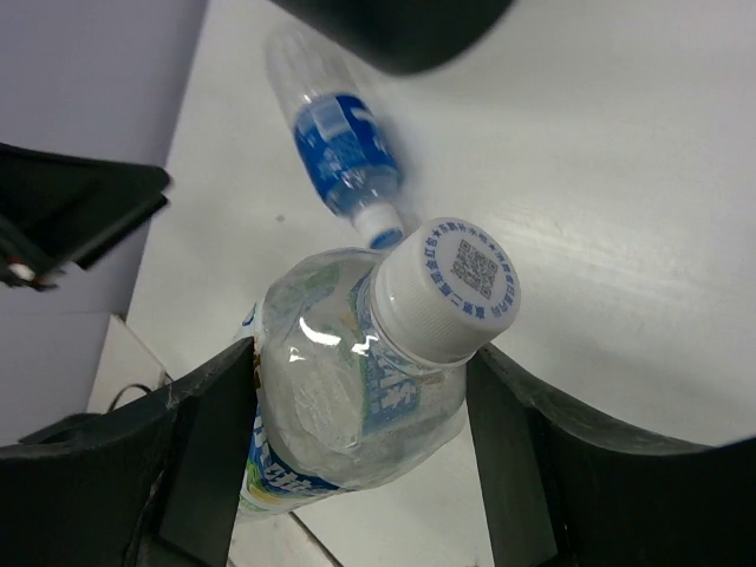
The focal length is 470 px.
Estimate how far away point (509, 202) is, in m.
0.29
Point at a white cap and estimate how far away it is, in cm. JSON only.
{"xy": [447, 286], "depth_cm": 9.2}
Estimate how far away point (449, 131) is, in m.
0.32
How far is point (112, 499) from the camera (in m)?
0.06
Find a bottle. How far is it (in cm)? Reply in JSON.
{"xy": [350, 164], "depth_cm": 30.9}
